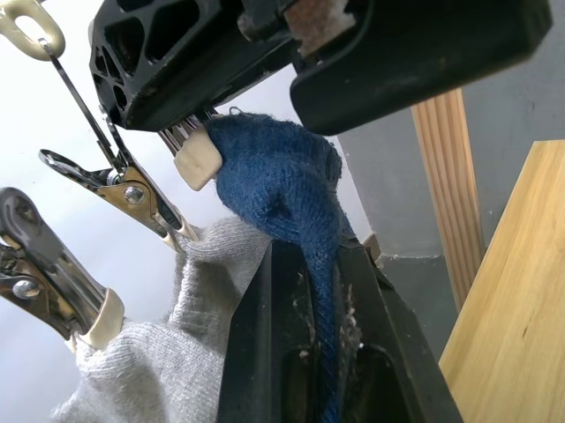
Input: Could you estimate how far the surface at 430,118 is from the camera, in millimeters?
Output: 318 mm
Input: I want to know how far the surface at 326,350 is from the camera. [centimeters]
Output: 6.4 cm
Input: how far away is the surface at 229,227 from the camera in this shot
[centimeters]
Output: 10.1 cm
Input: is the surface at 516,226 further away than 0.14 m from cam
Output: Yes
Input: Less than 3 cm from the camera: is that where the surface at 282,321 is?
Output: No
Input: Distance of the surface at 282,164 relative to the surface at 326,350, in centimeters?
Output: 3.9 cm
